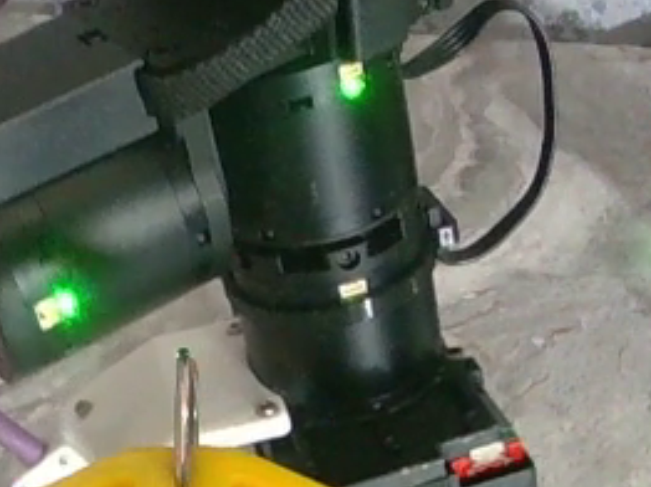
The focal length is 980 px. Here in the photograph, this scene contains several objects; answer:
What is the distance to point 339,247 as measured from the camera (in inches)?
9.85

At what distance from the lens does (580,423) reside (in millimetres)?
424

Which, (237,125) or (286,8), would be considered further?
(237,125)

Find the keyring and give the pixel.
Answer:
(185, 413)

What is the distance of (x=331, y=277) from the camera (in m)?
0.25

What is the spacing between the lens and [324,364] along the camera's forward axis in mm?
267

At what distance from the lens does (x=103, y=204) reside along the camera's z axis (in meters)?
0.21

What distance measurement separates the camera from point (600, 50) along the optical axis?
0.69m

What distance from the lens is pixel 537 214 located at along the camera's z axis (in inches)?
21.26

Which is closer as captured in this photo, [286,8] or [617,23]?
[286,8]

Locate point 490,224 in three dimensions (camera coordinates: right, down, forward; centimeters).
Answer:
(8.5, -1.1, 53.3)

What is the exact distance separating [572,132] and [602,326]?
0.567 ft

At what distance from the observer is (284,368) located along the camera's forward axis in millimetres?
273

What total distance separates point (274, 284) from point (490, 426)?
6.7cm

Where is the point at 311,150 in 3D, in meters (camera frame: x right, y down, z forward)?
(-0.004, -0.022, 0.234)

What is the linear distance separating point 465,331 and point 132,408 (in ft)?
0.72

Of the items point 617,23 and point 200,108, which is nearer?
point 200,108

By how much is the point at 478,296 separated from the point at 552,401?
0.07 meters
